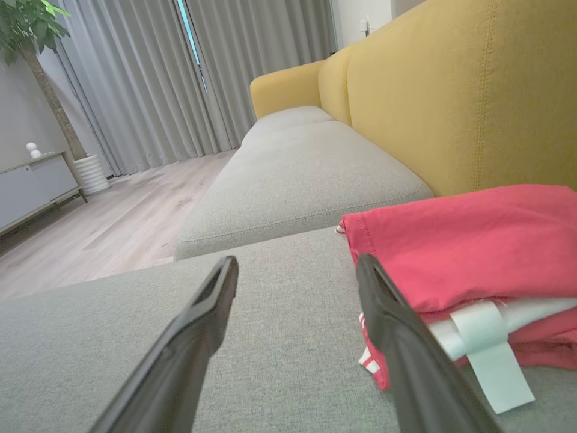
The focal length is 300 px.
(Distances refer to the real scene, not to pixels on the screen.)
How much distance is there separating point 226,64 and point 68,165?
1868 millimetres

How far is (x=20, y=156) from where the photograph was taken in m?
2.530

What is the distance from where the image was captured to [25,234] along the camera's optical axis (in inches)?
88.08

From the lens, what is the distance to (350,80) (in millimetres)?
1397

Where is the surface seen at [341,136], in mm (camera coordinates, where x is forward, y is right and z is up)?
(1043, 183, 273)

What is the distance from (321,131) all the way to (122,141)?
3241 millimetres

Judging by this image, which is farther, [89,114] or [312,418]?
[89,114]

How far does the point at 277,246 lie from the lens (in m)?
0.404

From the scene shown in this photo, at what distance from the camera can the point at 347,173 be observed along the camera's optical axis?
0.664 metres

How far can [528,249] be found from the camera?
188mm

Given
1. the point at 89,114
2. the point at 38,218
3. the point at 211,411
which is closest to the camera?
the point at 211,411

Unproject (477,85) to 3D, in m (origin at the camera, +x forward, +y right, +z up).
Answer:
(0.466, 0.294, 0.204)

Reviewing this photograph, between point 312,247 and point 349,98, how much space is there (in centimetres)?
129.3

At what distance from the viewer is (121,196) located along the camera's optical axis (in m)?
2.675

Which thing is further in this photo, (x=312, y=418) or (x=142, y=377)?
(x=312, y=418)

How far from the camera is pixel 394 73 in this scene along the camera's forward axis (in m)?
0.781

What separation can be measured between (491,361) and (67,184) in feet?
10.392

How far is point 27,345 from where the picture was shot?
306 mm

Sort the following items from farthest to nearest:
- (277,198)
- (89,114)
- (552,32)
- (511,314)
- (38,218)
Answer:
(89,114)
(38,218)
(277,198)
(552,32)
(511,314)

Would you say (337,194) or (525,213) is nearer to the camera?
(525,213)

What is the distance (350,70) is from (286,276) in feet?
4.305

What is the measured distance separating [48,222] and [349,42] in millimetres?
2906

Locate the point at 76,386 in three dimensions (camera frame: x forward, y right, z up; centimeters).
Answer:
(23.3, -17.6, -14.1)
